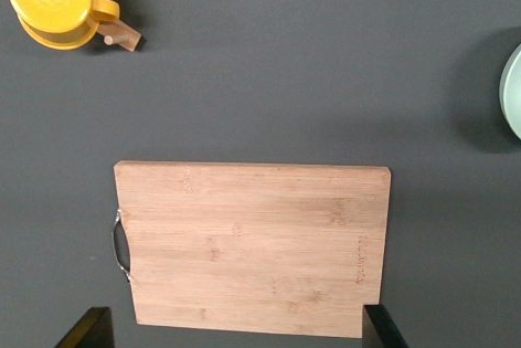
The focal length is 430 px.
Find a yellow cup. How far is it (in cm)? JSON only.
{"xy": [55, 3], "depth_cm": 37.1}
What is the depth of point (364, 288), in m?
0.543
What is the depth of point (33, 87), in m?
0.509
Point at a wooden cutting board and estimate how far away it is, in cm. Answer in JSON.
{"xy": [242, 246], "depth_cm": 54.0}
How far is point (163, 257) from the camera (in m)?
0.559
